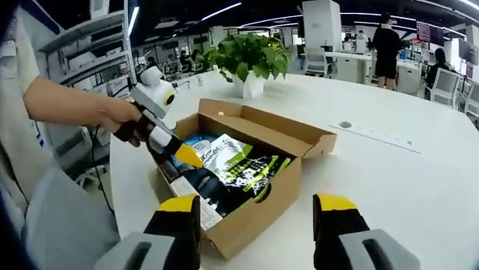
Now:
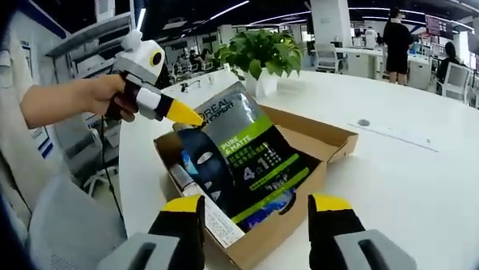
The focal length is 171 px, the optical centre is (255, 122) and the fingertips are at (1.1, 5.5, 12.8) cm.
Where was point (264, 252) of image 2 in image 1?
[244, 240]
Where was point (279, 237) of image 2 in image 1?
[258, 226]
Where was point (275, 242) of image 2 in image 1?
[255, 230]
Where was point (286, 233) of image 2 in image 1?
[265, 222]
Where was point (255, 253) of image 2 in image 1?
[235, 240]
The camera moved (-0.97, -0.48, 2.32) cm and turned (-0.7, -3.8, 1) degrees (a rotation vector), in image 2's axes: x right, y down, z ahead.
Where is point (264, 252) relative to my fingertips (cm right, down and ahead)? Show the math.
In image 1: (244, 240)
Lens distortion: too large to triangulate
Depth by eye ≈ 15.5 cm
Right of the camera ≈ 1.0 cm
Down from the camera ≈ 15.1 cm
From the fingertips = (right, down, depth) - fingertips = (1.0, 15.1, 15.5) - (1.1, 5.5, 12.8) = (-0.1, 9.6, 2.7) cm
Between the fingers? no
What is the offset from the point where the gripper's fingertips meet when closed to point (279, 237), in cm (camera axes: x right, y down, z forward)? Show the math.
In image 1: (258, 226)
Lens distortion: too large to triangulate
Depth by eye ≈ 16.6 cm
Right of the camera ≈ 2.8 cm
Down from the camera ≈ 13.5 cm
From the fingertips = (right, down, depth) - fingertips = (2.8, 13.5, 16.6) - (1.1, 5.5, 12.8) = (1.7, 8.0, 3.8) cm
Between the fingers? no
